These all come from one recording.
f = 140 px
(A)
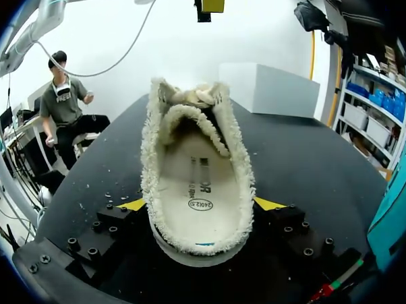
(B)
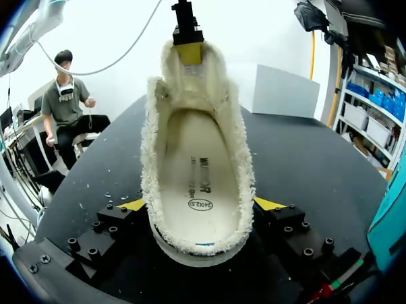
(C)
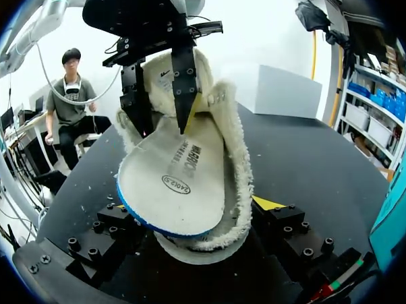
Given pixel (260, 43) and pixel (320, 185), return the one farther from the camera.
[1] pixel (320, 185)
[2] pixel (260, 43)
2
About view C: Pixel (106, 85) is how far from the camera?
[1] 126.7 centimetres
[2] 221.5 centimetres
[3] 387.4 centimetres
1
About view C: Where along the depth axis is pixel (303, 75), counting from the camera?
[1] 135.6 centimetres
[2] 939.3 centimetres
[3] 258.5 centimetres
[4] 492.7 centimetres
1
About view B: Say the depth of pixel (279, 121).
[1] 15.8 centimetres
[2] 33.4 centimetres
2
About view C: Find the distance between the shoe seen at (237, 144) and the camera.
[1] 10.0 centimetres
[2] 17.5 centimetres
1
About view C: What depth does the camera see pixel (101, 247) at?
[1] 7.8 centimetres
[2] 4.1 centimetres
2
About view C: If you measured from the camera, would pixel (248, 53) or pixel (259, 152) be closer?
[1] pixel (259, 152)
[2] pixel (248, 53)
1
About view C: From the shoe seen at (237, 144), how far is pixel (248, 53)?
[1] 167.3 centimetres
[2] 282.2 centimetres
1
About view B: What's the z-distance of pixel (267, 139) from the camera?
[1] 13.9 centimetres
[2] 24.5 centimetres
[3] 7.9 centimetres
2
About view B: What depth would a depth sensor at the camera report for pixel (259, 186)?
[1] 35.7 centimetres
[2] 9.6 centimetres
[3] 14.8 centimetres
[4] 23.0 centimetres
3
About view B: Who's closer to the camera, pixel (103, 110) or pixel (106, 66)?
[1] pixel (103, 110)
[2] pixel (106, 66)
2
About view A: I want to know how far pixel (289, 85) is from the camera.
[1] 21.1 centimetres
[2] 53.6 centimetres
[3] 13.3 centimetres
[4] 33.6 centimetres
4
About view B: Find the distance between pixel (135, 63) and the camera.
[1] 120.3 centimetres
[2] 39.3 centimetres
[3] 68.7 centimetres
1
